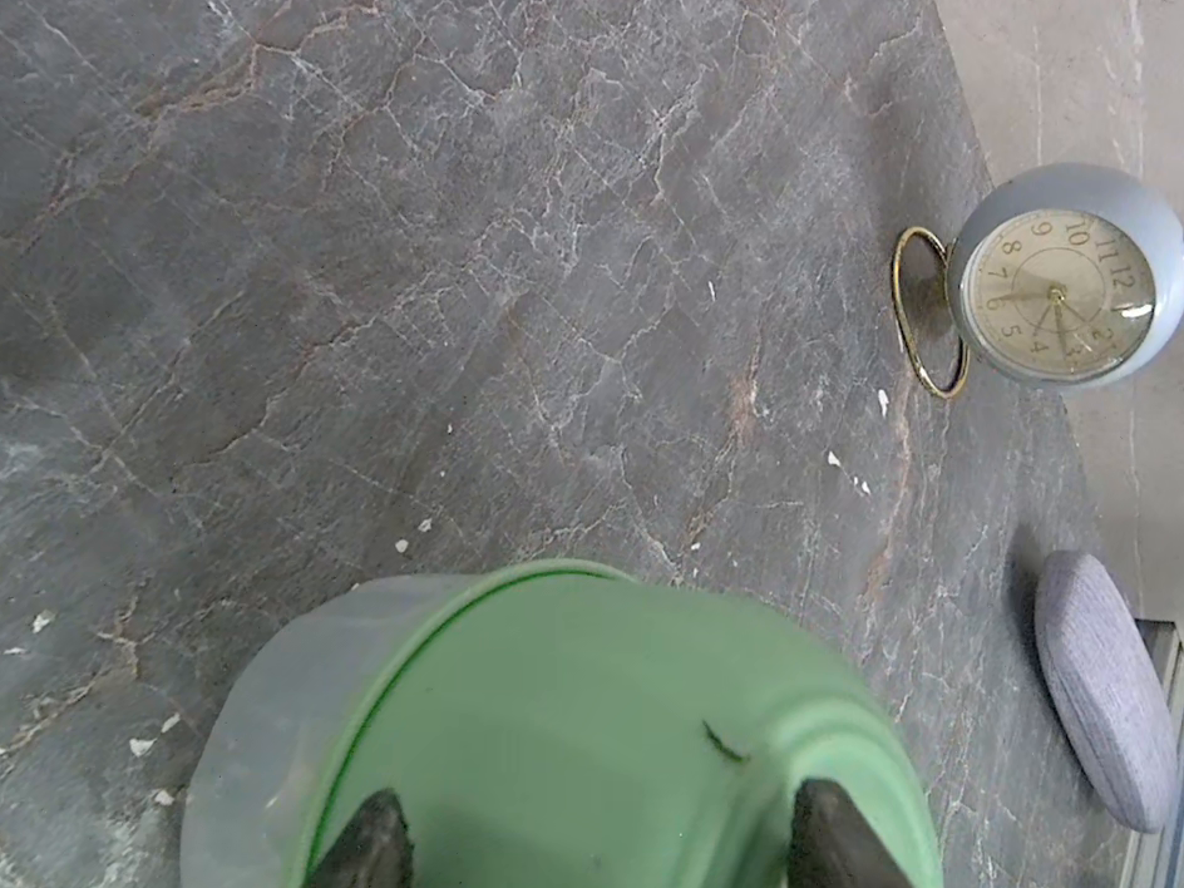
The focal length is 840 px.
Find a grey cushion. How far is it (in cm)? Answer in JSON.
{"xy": [1105, 692], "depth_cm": 39.9}
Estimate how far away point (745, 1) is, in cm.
31.3
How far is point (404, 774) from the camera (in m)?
0.097
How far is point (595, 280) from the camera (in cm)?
24.2
